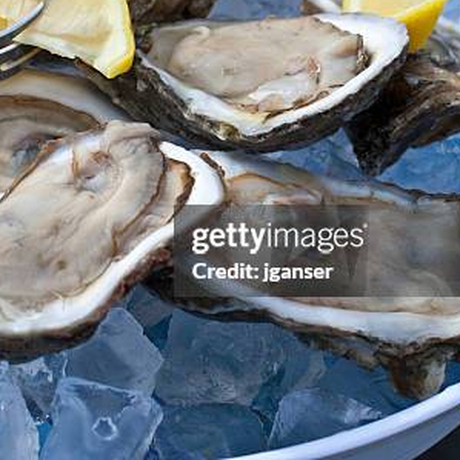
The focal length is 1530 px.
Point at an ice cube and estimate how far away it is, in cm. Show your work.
Position in the image: (217, 360)
Endpoints: (159, 373), (285, 351)
Span in the image = √((285 − 159)² + (373 − 351)²) = 128 px
Actual span ≈ 3.1 cm
Distance from the camera = focal length × actual span ÷ span in the image = 1530 × 3.1 ÷ 128 = 37.1 cm
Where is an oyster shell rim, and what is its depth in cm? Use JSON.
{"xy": [65, 328], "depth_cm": 32.7}
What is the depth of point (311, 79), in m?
0.38
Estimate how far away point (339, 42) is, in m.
0.39
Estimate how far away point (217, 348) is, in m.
0.37
